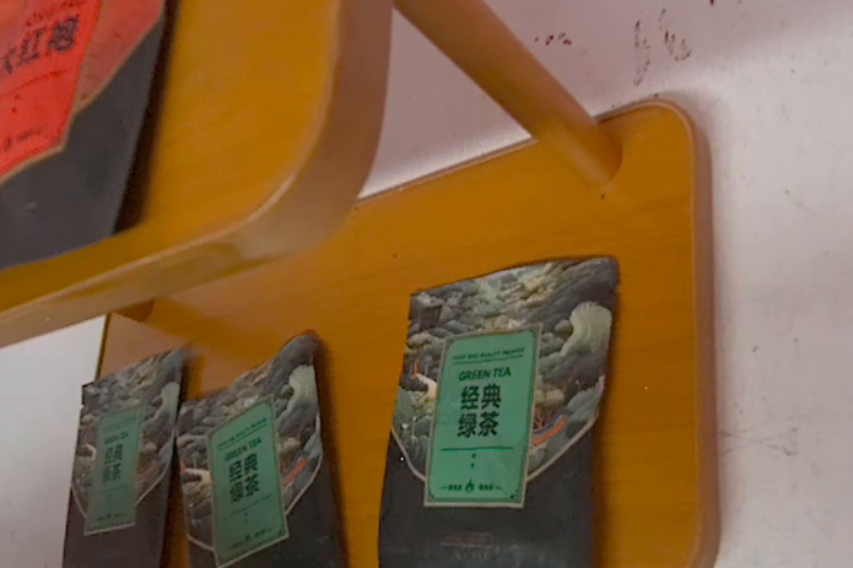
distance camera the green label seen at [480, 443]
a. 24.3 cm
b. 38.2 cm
a. 24.3 cm
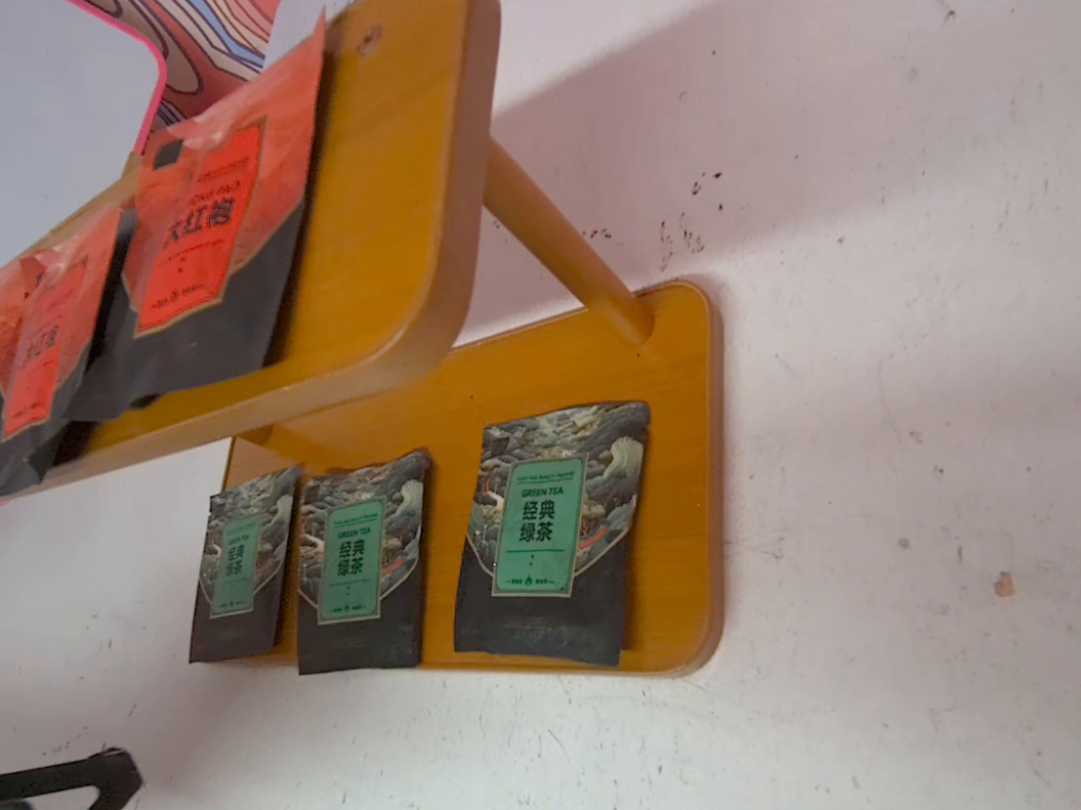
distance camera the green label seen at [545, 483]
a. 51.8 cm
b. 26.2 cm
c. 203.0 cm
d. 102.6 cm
b. 26.2 cm
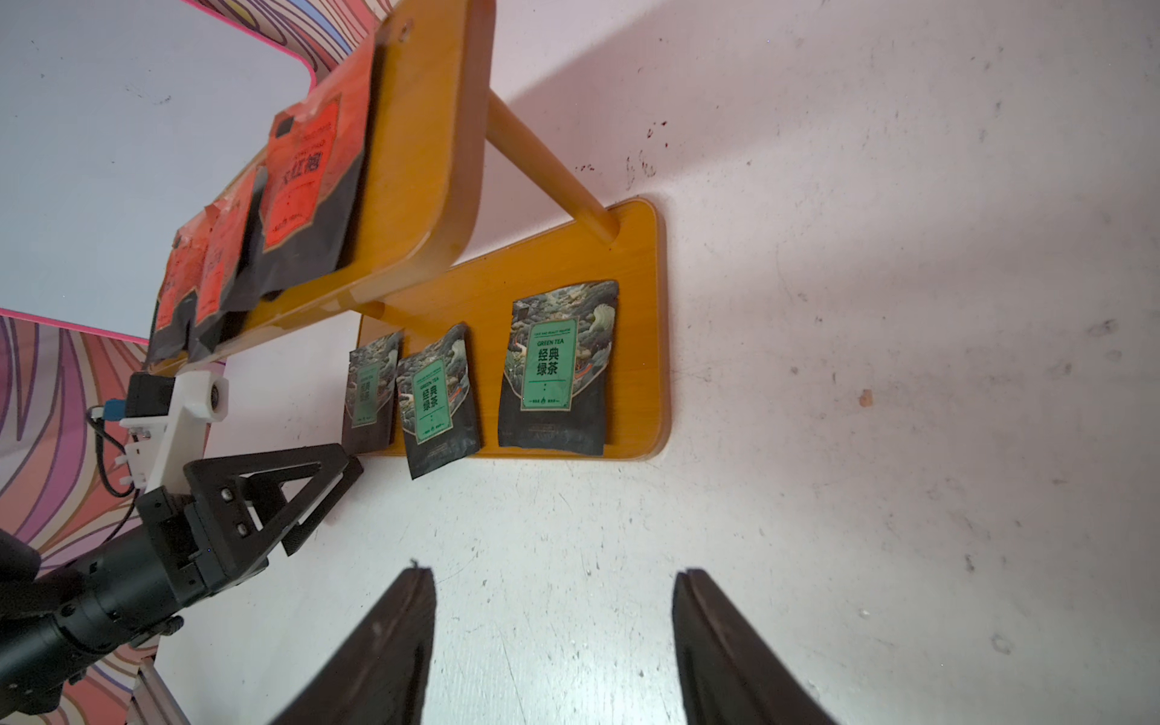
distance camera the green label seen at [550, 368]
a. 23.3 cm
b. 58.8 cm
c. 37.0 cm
a. 23.3 cm
